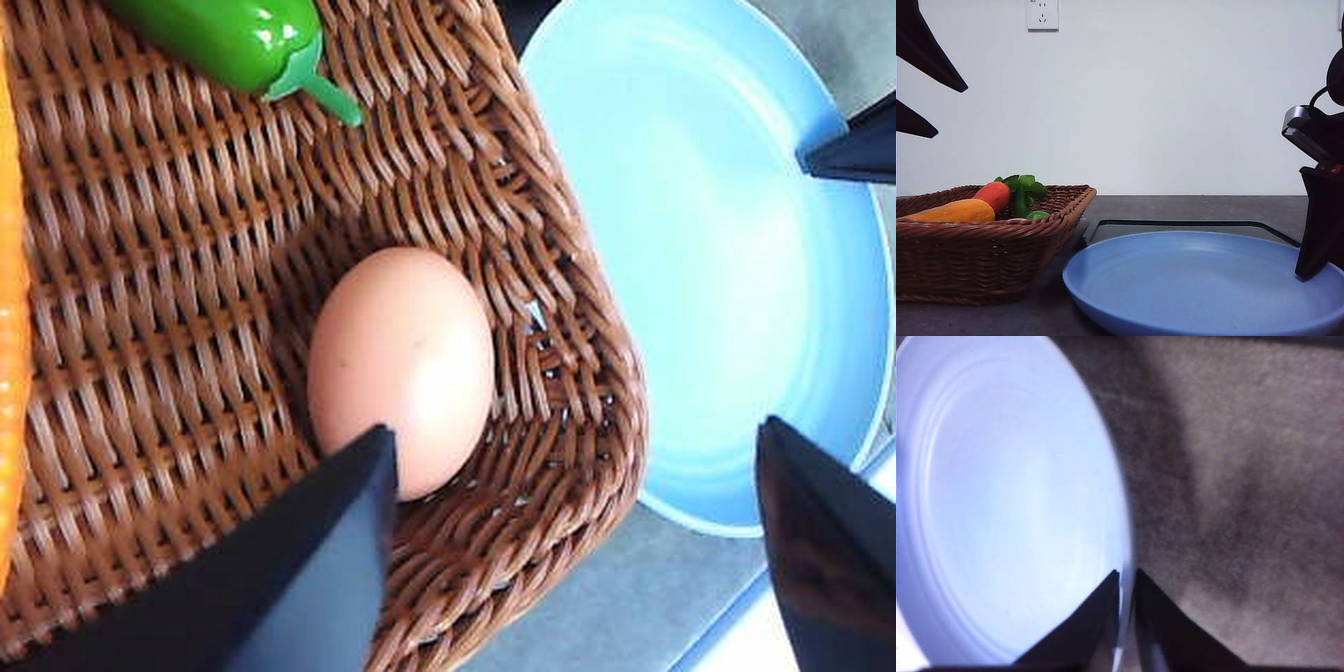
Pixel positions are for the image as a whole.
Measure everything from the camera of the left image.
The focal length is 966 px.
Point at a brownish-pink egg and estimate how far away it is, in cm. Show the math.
Location: (398, 366)
Endpoints: (318, 314), (487, 418)
Span in pixels = sqrt((487 - 318)**2 + (418 - 314)**2) = 198 px
Real span ~ 4.7 cm
Distance from the camera = focal length * real span / span in pixels = 966 * 4.7 / 198 = 22.9 cm
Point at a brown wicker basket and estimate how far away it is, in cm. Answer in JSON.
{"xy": [523, 192], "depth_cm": 24.6}
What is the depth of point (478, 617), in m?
0.207
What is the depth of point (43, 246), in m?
0.210
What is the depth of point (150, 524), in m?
0.210
